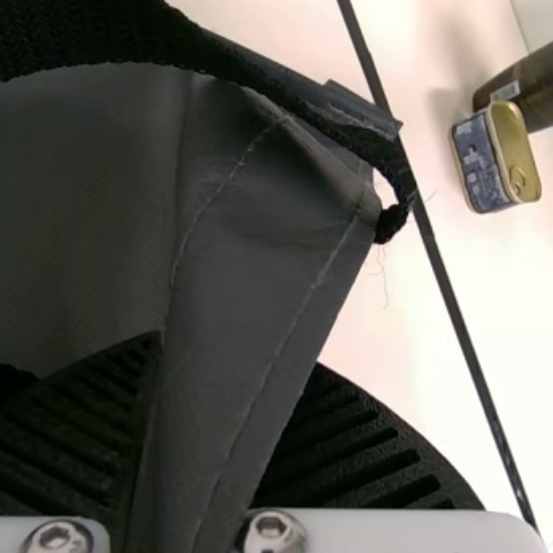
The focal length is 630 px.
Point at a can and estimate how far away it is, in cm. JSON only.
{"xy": [491, 143], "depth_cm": 59.7}
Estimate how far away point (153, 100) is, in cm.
36.1
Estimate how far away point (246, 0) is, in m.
0.501
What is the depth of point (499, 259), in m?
0.637
